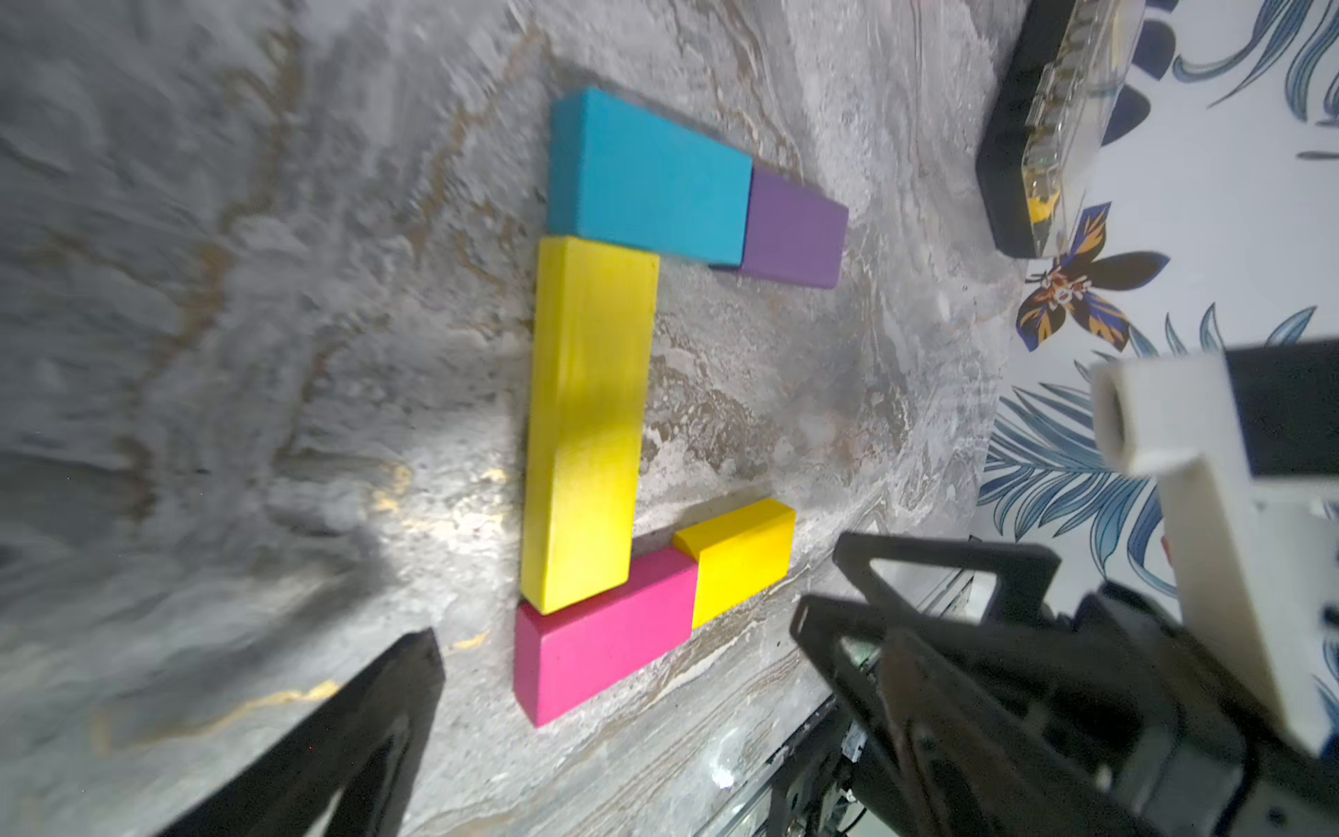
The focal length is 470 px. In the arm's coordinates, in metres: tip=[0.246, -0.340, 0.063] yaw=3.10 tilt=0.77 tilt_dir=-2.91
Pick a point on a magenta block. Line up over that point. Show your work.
Magenta block: at (583, 646)
Going straight down, the gripper lands at: (561, 574)
Offset right in the picture ≈ 0.005 m
Offset up in the picture ≈ -0.025 m
Picture right, in the arm's axes = (cos(yaw), sin(yaw)) = (cos(3.10), sin(3.10)) = (-0.999, 0.042)
Picture up, in the arm's axes = (-sin(yaw), cos(yaw)) = (-0.042, -0.999)
Move = offset right × picture right + offset up × picture up = 0.005 × (-0.999, 0.042) + (-0.025) × (-0.042, -0.999) = (-0.004, 0.025) m
New position = tip + move = (0.246, -0.340) + (-0.004, 0.025) = (0.242, -0.315) m
Distance to move = √((-0.004)² + 0.025²) = 0.025 m
Lined up before the move (within 0.02 m)? 0.025 ≥ 0.02, so no
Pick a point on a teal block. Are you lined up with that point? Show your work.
Teal block: at (648, 187)
Going straight down, the gripper lands at: (561, 574)
Offset right in the picture ≈ 0.030 m
Offset up in the picture ≈ 0.089 m
Picture right, in the arm's axes = (cos(yaw), sin(yaw)) = (cos(3.10), sin(3.10)) = (-0.999, 0.042)
Picture up, in the arm's axes = (-sin(yaw), cos(yaw)) = (-0.042, -0.999)
Move = offset right × picture right + offset up × picture up = 0.030 × (-0.999, 0.042) + 0.089 × (-0.042, -0.999) = (-0.034, -0.088) m
New position = tip + move = (0.246, -0.340) + (-0.034, -0.088) = (0.212, -0.428) m
Distance to move = √((-0.034)² + (-0.088)²) = 0.094 m
Lined up (within 0.02 m)? 0.094 ≥ 0.02, so no
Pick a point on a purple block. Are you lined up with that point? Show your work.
Purple block: at (797, 222)
Going straight down, the gripper lands at: (561, 574)
Offset right in the picture ≈ 0.096 m
Offset up in the picture ≈ 0.084 m
Picture right, in the arm's axes = (cos(yaw), sin(yaw)) = (cos(3.10), sin(3.10)) = (-0.999, 0.042)
Picture up, in the arm's axes = (-sin(yaw), cos(yaw)) = (-0.042, -0.999)
Move = offset right × picture right + offset up × picture up = 0.096 × (-0.999, 0.042) + 0.084 × (-0.042, -0.999) = (-0.099, -0.080) m
New position = tip + move = (0.246, -0.340) + (-0.099, -0.080) = (0.147, -0.420) m
Distance to move = √((-0.099)² + (-0.080)²) = 0.127 m
Lined up (within 0.02 m)? 0.127 ≥ 0.02, so no
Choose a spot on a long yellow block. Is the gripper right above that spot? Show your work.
Long yellow block: at (597, 280)
Going straight down, the gripper lands at: (561, 574)
Offset right in the picture ≈ 0.014 m
Offset up in the picture ≈ 0.069 m
Picture right, in the arm's axes = (cos(yaw), sin(yaw)) = (cos(3.10), sin(3.10)) = (-0.999, 0.042)
Picture up, in the arm's axes = (-sin(yaw), cos(yaw)) = (-0.042, -0.999)
Move = offset right × picture right + offset up × picture up = 0.014 × (-0.999, 0.042) + 0.069 × (-0.042, -0.999) = (-0.017, -0.068) m
New position = tip + move = (0.246, -0.340) + (-0.017, -0.068) = (0.229, -0.408) m
Distance to move = √((-0.017)² + (-0.068)²) = 0.070 m
Lined up (within 0.02 m)? 0.070 ≥ 0.02, so no
